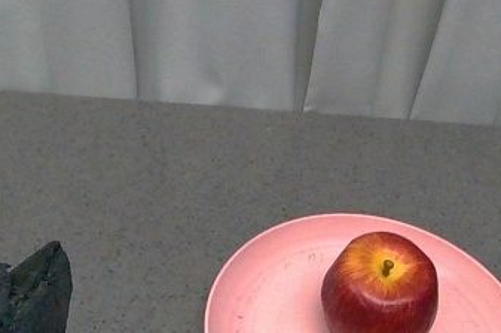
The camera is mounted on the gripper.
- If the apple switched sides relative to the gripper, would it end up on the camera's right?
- no
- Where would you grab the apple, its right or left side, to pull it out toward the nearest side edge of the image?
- right
